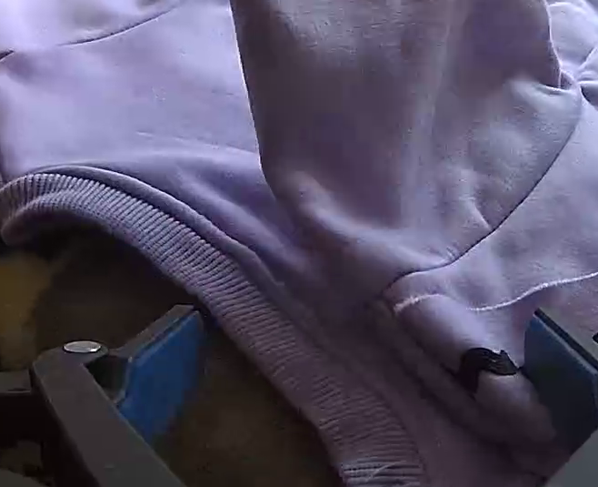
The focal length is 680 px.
[request] Tell me which of the point at 235,194 and the point at 534,436 sits nearer to the lens.
[reply] The point at 534,436
[request] Estimate the camera's range to the point at 133,151. I need it in cm. A rough figure will do.
[reply] 22 cm
[request] Which of the point at 81,307 and the point at 472,364 is the camera farther from?
[reply] The point at 81,307
[request] Give me the direct distance from the point at 133,151 to the point at 472,364. I need it in cm. A rough figure will do.
[reply] 13 cm
[request] What's the as-the-crow-flies distance from the point at 534,436 to the point at 235,194? I need it in cm. A rough figure will do.
[reply] 12 cm
